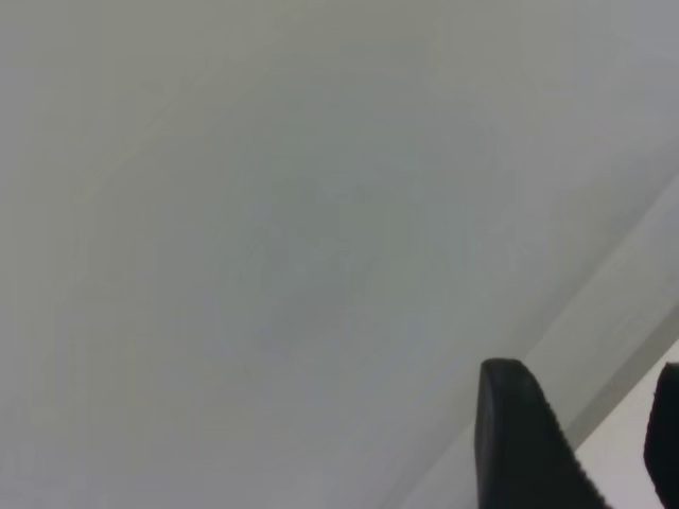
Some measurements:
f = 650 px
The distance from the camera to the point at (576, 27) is 0.39 meters.
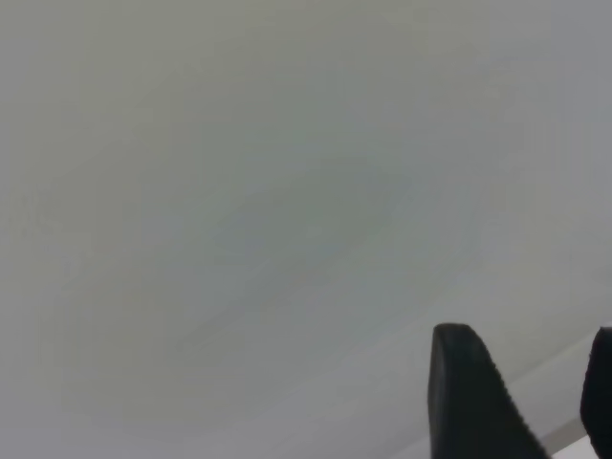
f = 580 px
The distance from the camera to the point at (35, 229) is 0.33 meters.
